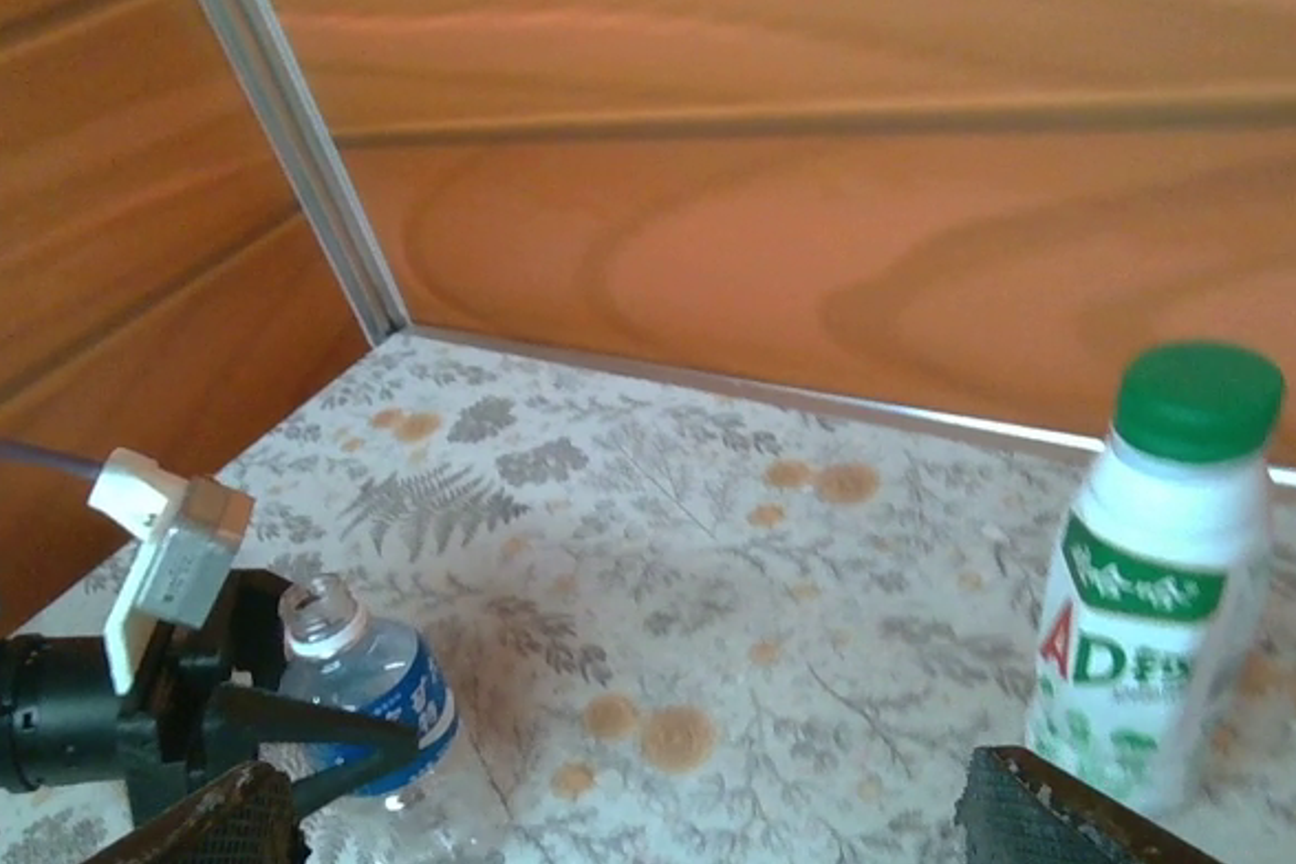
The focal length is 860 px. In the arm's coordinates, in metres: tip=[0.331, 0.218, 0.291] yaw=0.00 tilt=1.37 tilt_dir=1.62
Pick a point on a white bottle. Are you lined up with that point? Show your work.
White bottle: pixel (1151, 613)
Going straight down, the gripper lands: below the picture
Gap right in the picture ≈ 0.136 m
Gap up in the picture ≈ 0.135 m
Picture right, in the arm's axes = (cos(yaw), sin(yaw)) = (cos(0.00), sin(0.00)) = (1.000, 0.000)
Picture up, in the arm's axes = (-sin(yaw), cos(yaw)) = (0.000, 1.000)
Move = gap right × picture right + gap up × picture up = 0.136 × (1.000, 0.000) + 0.135 × (0.000, 1.000) = (0.136, 0.135) m
New position = tip + move = (0.331, 0.218) + (0.136, 0.135) = (0.467, 0.353) m
Distance to move = √(0.136² + 0.135²) = 0.192 m
Lined up (within 0.02 m)? 0.192 ≥ 0.02, so no
